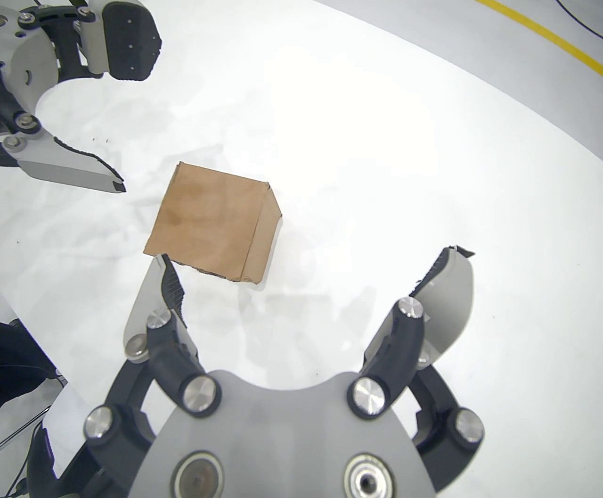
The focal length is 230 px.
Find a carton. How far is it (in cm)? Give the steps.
Location: (213, 222)
Edges: (202, 272), (230, 174)
Apparent span = sqrt((230 - 202)^2 + (272 - 174)^2) = 102 px
Physical span: about 8.0 cm
Distance = focal length * physical span / apparent span = 230 * 8.0 / 102 = 18.0 cm
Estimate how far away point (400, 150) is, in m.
0.257
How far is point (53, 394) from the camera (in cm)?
72.2
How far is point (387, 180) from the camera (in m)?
0.252
